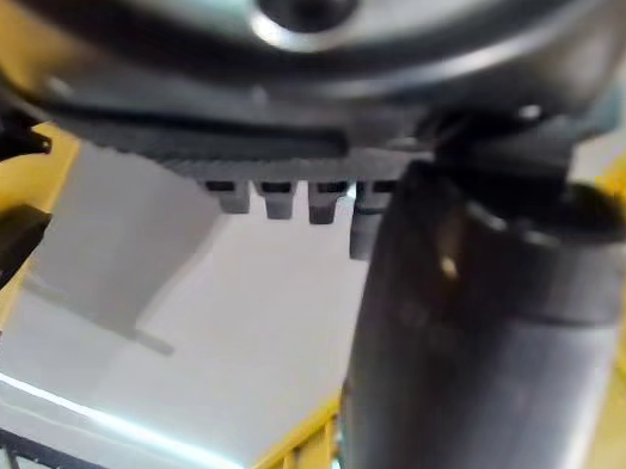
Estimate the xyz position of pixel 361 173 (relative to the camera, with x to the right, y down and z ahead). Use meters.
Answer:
(0.009, -0.012, 0.070)

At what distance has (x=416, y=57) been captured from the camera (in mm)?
46

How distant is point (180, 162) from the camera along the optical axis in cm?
6.5

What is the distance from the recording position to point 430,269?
0.05 meters

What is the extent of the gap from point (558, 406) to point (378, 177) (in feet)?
0.15

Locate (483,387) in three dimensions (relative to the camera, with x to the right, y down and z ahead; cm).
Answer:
(2.2, 2.0, 4.6)

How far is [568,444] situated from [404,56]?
0.181ft

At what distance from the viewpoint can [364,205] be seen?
10.9 cm

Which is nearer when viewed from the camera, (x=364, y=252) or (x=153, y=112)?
(x=153, y=112)

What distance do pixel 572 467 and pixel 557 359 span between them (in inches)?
0.72

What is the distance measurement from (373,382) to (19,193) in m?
0.54

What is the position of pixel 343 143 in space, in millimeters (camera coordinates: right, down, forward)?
(5, -14, 57)

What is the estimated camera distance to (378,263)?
6.4 cm

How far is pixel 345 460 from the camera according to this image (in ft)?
0.24

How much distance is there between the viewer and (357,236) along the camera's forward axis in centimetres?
13.4

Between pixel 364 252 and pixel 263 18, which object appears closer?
pixel 263 18

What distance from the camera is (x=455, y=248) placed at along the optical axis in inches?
1.87

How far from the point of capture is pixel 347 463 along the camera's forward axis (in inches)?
2.85

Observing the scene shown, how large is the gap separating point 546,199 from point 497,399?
0.088ft

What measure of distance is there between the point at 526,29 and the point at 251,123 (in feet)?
0.12
